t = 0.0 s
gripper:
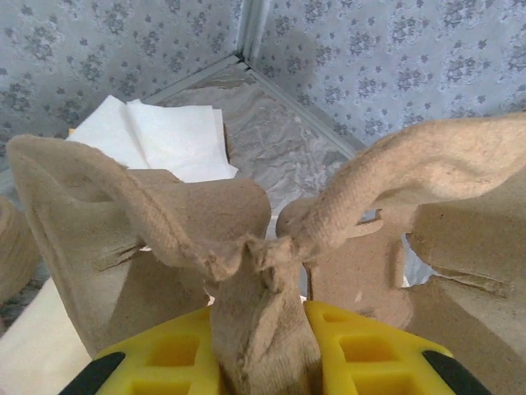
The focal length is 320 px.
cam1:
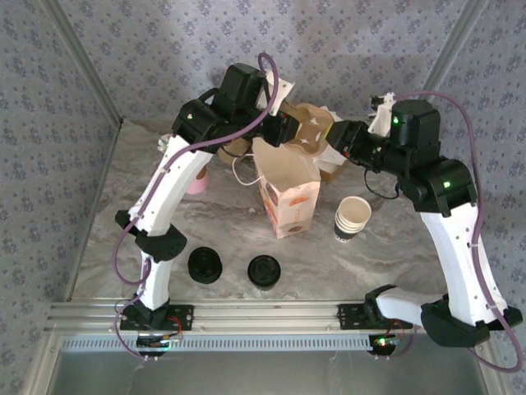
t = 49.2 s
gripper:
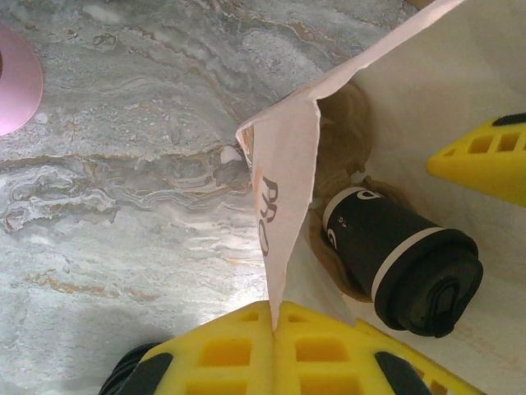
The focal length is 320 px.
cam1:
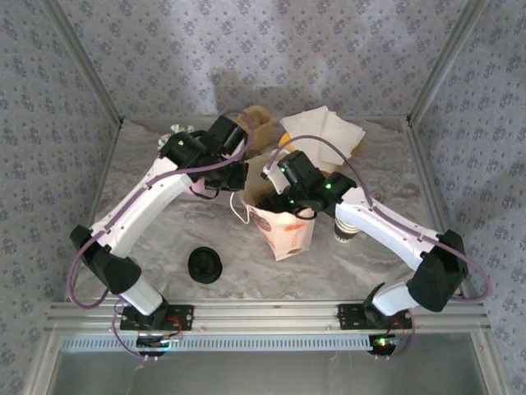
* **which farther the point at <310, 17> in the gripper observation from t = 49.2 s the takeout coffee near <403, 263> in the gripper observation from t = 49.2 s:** The point at <310, 17> in the gripper observation from t = 49.2 s.
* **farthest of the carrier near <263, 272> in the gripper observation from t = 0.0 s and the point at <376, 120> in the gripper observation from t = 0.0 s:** The point at <376, 120> in the gripper observation from t = 0.0 s.
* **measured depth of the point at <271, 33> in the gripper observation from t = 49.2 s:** 33.7 centimetres.
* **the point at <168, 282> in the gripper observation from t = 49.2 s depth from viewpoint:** 33.3 centimetres.
